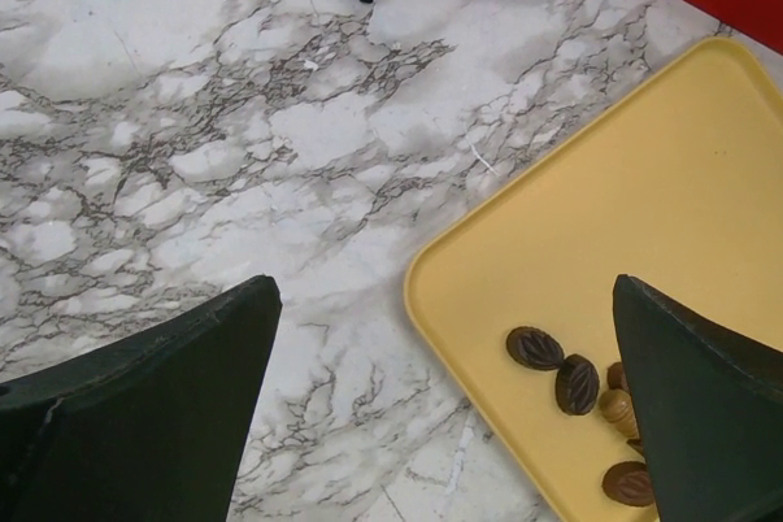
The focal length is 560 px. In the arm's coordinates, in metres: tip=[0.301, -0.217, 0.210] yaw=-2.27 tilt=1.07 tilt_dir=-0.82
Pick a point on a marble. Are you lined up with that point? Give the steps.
Marble: at (200, 126)
Where the gripper would land if it went straight down: (386, 308)
Error right in the picture ≈ -0.110 m
Error up in the picture ≈ 0.105 m
Picture right, in the arm's axes = (cos(yaw), sin(yaw)) = (cos(-2.27), sin(-2.27)) = (-0.644, -0.765)
Picture up, in the arm's axes = (-sin(yaw), cos(yaw)) = (0.765, -0.644)
Move = error right * picture right + error up * picture up = -0.110 * (-0.644, -0.765) + 0.105 * (0.765, -0.644) = (0.151, 0.017) m
Goal = tip + move = (0.301, -0.217) + (0.151, 0.017) = (0.452, -0.200) m
Length of the move = sqrt(0.151^2 + 0.017^2) = 0.152 m
Lined up (within 0.02 m)? 0.152 >= 0.02, so no
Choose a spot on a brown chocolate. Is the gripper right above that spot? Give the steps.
Brown chocolate: at (629, 488)
Where the gripper would land if it went straight down: (386, 308)
Error right in the picture ≈ 0.145 m
Error up in the picture ≈ -0.108 m
Picture right, in the arm's axes = (cos(yaw), sin(yaw)) = (cos(-2.27), sin(-2.27)) = (-0.644, -0.765)
Picture up, in the arm's axes = (-sin(yaw), cos(yaw)) = (0.765, -0.644)
Move = error right * picture right + error up * picture up = 0.145 * (-0.644, -0.765) + (-0.108) * (0.765, -0.644) = (-0.176, -0.041) m
Goal = tip + move = (0.301, -0.217) + (-0.176, -0.041) = (0.125, -0.258) m
Length of the move = sqrt((-0.176)^2 + (-0.041)^2) = 0.181 m
Lined up (within 0.02 m)? 0.181 >= 0.02, so no
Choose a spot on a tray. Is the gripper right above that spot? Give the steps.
Tray: at (690, 196)
Where the gripper would land if it went straight down: (386, 308)
Error right in the picture ≈ 0.205 m
Error up in the picture ≈ 0.076 m
Picture right, in the arm's axes = (cos(yaw), sin(yaw)) = (cos(-2.27), sin(-2.27)) = (-0.644, -0.765)
Picture up, in the arm's axes = (-sin(yaw), cos(yaw)) = (0.765, -0.644)
Move = error right * picture right + error up * picture up = 0.205 * (-0.644, -0.765) + 0.076 * (0.765, -0.644) = (-0.074, -0.206) m
Goal = tip + move = (0.301, -0.217) + (-0.074, -0.206) = (0.227, -0.423) m
Length of the move = sqrt((-0.074)^2 + (-0.206)^2) = 0.219 m
Lined up (within 0.02 m)? 0.219 >= 0.02, so no
